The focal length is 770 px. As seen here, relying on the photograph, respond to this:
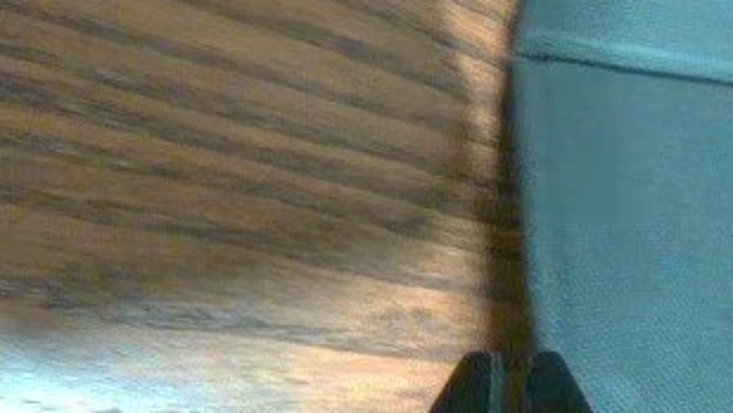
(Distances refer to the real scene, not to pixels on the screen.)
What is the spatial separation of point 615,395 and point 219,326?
0.062m

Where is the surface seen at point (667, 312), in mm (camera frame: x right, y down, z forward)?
(51, 18, 126)

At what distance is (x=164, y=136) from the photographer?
0.092 m

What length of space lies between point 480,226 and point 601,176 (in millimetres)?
21

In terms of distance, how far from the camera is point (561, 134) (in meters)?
0.114

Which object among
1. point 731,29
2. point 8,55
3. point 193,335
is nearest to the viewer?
point 8,55

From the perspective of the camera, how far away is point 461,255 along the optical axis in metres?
0.119

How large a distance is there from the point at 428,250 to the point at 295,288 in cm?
2.0

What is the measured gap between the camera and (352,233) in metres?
0.109

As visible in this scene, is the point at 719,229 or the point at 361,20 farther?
the point at 719,229

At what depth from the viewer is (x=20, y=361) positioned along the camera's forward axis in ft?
0.311

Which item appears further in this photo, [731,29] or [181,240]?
[731,29]

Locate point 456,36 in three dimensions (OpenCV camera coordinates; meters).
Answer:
(0.013, -0.023, 0.105)

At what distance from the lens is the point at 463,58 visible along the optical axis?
0.349ft

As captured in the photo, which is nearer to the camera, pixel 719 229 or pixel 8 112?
pixel 8 112

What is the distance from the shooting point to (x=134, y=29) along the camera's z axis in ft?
0.285

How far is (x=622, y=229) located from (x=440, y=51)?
0.142ft

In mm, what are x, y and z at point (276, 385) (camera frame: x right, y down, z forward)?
(-11, 24, 112)

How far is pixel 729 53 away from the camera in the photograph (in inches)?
5.03

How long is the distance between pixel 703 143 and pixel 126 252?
93 mm

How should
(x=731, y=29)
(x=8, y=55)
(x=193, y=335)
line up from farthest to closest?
(x=731, y=29)
(x=193, y=335)
(x=8, y=55)

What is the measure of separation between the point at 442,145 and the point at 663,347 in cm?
5.3

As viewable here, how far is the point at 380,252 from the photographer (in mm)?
112
